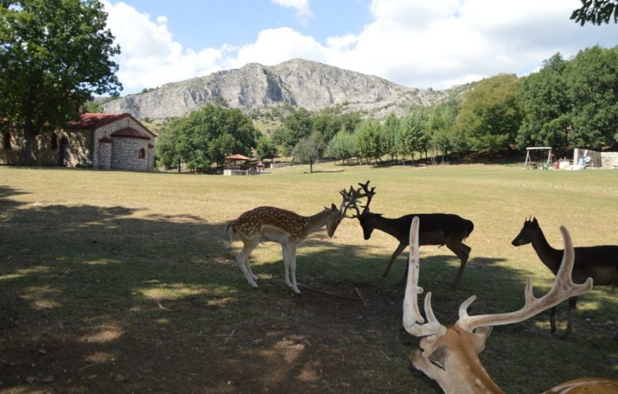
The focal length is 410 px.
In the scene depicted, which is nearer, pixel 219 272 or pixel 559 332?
pixel 559 332

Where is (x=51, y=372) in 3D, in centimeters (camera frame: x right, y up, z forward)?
(-299, -204, 480)

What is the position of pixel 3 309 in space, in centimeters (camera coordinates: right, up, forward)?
(-473, -174, 640)

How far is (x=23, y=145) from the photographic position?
52594mm

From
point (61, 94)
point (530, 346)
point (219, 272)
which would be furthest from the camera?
point (61, 94)

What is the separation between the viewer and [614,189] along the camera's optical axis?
31.6 metres

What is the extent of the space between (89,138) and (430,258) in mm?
50150

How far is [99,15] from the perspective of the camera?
45.3m

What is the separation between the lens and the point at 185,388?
4.74 meters

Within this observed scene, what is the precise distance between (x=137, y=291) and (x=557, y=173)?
1956 inches

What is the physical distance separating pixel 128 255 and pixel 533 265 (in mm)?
11433

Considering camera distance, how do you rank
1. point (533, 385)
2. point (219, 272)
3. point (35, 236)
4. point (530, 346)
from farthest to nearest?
point (35, 236) → point (219, 272) → point (530, 346) → point (533, 385)

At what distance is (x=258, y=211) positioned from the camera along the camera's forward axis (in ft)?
29.3

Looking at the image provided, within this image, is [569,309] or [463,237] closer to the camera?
[569,309]

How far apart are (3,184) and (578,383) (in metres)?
28.3

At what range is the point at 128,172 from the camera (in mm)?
43312

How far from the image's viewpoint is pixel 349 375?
538 cm

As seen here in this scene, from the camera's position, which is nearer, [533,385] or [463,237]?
[533,385]

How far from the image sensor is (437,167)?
75812 millimetres

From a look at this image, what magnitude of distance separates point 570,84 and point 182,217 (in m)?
77.7

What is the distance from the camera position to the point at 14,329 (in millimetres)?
5773

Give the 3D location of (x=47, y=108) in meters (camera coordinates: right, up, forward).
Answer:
(-27.15, 9.16, 42.97)

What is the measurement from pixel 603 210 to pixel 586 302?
16.8 metres
